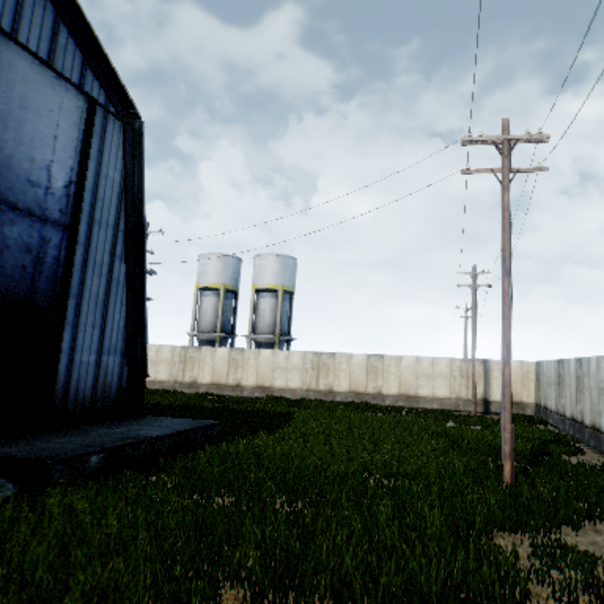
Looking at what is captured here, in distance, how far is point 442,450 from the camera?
54.6 ft

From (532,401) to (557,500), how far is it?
25623 mm

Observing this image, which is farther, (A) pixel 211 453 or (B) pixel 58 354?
(B) pixel 58 354

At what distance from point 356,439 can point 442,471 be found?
553 cm

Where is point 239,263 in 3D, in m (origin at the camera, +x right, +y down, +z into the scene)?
(-5.86, -3.90, 50.02)

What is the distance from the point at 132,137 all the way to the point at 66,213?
4.49 metres

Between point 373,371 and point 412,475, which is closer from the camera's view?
point 412,475

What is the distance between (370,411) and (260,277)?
19.3m

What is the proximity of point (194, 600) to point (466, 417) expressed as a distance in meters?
24.9

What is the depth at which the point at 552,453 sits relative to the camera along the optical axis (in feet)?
56.9

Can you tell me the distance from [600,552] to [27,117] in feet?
56.5

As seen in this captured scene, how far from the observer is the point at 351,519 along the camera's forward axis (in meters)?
8.64

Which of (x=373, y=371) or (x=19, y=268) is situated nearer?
(x=19, y=268)

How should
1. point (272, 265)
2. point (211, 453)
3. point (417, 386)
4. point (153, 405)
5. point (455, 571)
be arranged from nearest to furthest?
point (455, 571)
point (211, 453)
point (153, 405)
point (417, 386)
point (272, 265)

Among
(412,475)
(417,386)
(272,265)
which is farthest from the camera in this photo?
(272,265)

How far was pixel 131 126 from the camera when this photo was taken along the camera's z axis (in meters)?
19.2

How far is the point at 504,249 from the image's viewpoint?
1285 centimetres

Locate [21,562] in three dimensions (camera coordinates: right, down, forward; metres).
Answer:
(-3.24, 3.03, 6.45)

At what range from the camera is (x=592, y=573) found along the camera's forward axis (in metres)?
6.90

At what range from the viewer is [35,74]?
49.0ft

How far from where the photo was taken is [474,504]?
10.1 metres

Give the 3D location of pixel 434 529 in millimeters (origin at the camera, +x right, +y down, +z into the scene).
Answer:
(2186, 3664, 8189)

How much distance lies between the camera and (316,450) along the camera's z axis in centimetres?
1604
